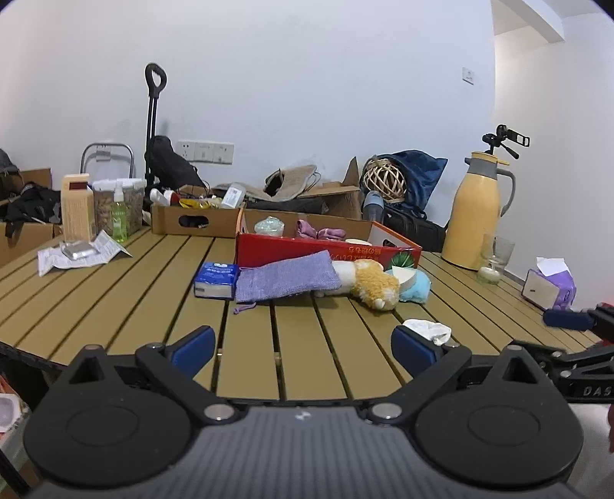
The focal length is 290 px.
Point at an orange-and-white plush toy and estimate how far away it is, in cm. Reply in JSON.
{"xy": [368, 282], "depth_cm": 39.1}
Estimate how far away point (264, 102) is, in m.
1.071
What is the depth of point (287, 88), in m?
1.064
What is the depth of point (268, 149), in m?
1.141
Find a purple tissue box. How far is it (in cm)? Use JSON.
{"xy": [548, 288], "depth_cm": 42.8}
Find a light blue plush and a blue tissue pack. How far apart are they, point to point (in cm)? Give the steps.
Light blue plush: pixel (416, 288), depth ≈ 42.2 cm
Blue tissue pack: pixel (215, 279), depth ≈ 36.3 cm
Gap across the image ≈ 29.1 cm
Depth gap = 42.2 - 36.3 = 5.9 cm
Straight-line distance = sqrt(gap across the image^2 + depth gap^2) = sqrt(29.1^2 + 5.9^2) = 29.7 cm
